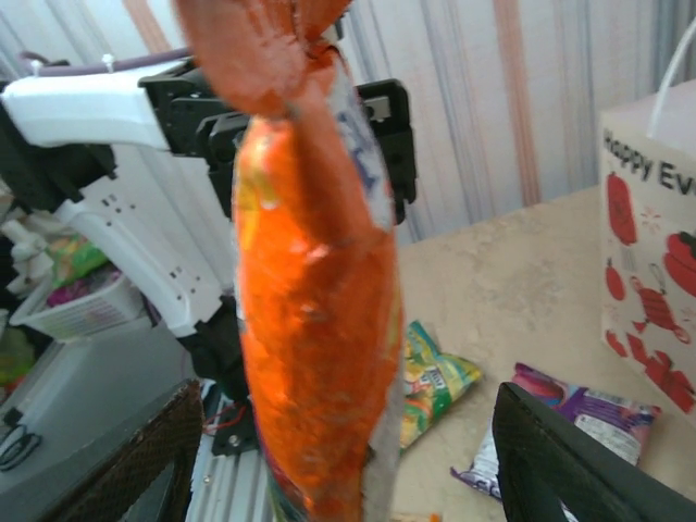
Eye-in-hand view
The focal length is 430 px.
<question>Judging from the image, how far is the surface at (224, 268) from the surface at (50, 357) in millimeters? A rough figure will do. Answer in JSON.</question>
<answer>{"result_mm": 436}</answer>
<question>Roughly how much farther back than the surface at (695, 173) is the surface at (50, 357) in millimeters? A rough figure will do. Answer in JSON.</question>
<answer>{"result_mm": 658}</answer>
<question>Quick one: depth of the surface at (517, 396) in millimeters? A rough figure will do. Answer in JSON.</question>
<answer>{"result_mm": 83}</answer>
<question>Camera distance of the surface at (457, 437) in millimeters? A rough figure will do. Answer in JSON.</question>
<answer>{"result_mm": 446}</answer>
